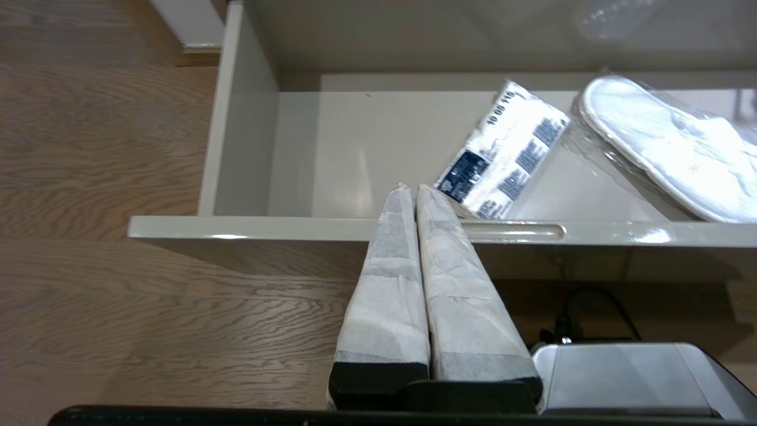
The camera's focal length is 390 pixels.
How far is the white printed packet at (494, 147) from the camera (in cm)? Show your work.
Real size ≈ 9.2 cm
Edges: (473, 132), (533, 174)
Size in the image = √((533 - 473)² + (174 - 132)²) = 73 px
Distance from the camera = focal length · real size / size in the image = 390 · 9.2 / 73 = 49.2 cm
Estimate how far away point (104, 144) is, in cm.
99.7
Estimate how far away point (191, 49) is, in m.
1.045
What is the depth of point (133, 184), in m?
0.959
